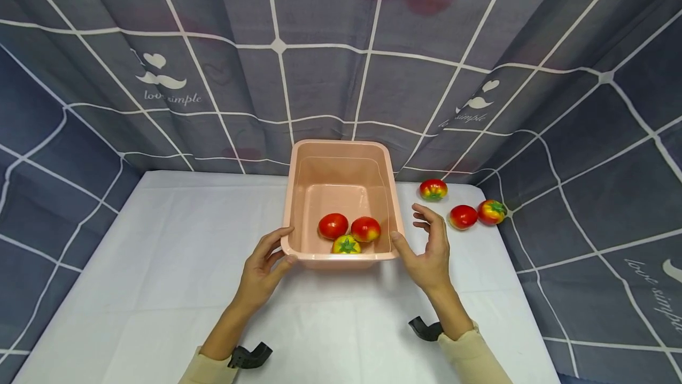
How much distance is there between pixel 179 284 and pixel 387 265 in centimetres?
47.1

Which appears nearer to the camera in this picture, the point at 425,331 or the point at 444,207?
the point at 425,331

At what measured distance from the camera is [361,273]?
22.96 inches

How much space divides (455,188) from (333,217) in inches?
16.59

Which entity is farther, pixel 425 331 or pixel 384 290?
pixel 384 290

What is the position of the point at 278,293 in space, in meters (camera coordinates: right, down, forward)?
(-0.137, 0.248, 0.543)

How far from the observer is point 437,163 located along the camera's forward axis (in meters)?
0.676

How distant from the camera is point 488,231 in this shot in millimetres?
676

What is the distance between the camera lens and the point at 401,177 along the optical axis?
71.5 centimetres

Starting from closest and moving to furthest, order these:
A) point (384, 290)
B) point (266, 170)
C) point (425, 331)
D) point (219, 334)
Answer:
point (219, 334) < point (425, 331) < point (384, 290) < point (266, 170)

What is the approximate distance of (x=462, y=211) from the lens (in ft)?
2.164

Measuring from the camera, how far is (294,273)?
0.565m

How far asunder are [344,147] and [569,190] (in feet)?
1.569

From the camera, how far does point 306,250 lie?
603 mm

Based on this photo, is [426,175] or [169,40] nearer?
[169,40]

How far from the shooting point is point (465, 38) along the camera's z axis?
39.0 centimetres

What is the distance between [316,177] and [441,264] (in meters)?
0.407

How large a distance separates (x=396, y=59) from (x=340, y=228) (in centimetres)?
40.8

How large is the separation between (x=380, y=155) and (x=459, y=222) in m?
0.293

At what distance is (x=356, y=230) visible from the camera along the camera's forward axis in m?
0.568

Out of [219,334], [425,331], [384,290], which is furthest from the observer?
[384,290]

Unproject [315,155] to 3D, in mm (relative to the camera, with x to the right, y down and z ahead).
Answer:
(-64, -103, 622)

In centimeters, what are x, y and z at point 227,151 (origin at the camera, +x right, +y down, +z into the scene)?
(-29.1, -11.7, 63.7)
